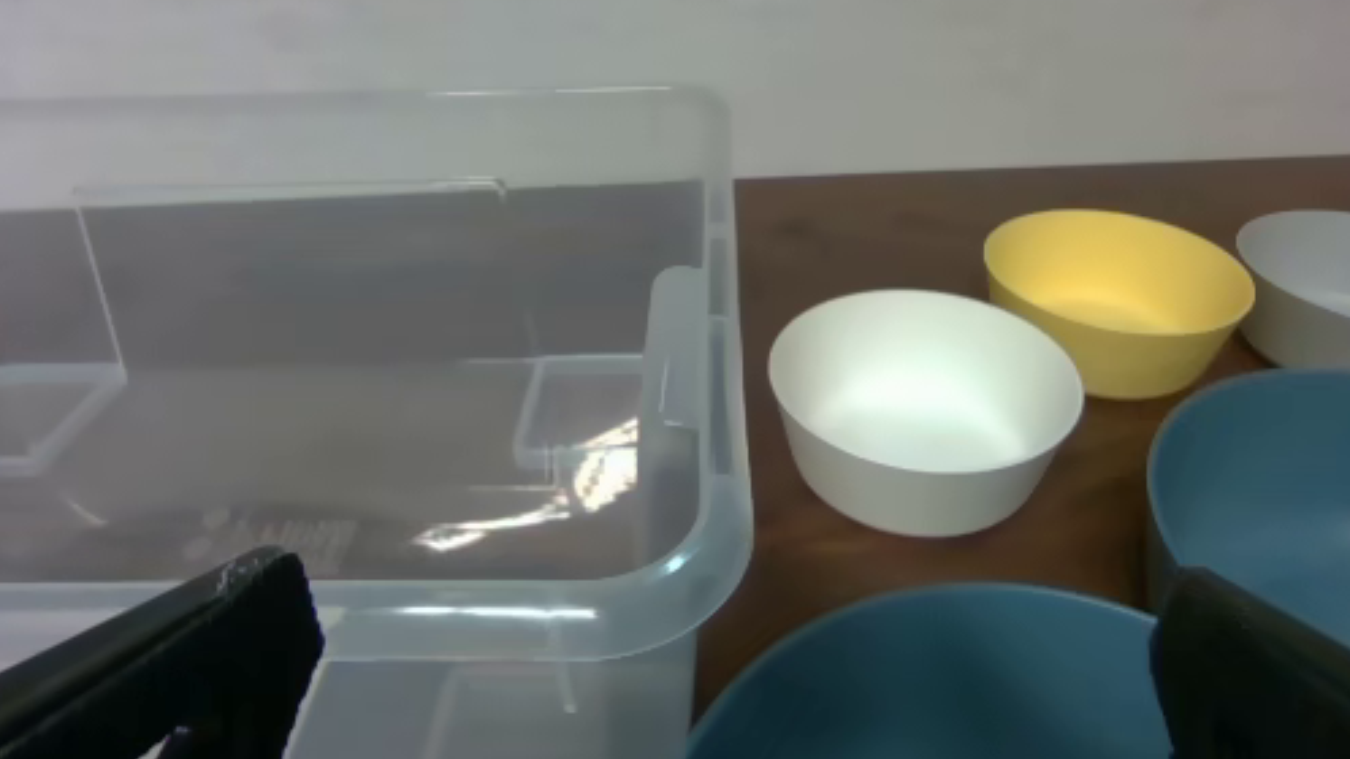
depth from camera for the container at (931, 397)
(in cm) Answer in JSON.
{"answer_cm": 39}
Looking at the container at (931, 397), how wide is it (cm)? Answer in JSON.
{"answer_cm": 11}
